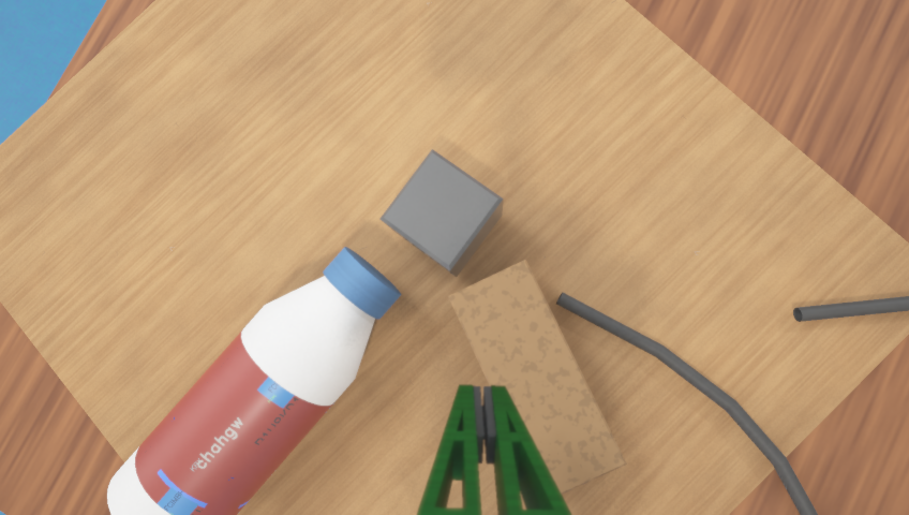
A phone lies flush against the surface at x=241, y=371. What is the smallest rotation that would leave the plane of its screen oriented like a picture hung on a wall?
Approx. 74°
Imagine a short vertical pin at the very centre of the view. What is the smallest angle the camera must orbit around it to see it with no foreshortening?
Approx. 82°
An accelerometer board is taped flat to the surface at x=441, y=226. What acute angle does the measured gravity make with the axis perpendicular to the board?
Approx. 0°
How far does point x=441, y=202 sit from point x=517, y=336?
Approx. 59 millimetres
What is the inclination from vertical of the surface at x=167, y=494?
Approx. 82°
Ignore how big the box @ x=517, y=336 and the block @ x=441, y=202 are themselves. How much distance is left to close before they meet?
Approx. 8 millimetres
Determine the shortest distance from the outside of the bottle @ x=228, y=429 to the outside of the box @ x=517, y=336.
Approx. 20 millimetres
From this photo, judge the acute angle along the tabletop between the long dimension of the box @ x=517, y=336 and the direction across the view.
Approx. 65°
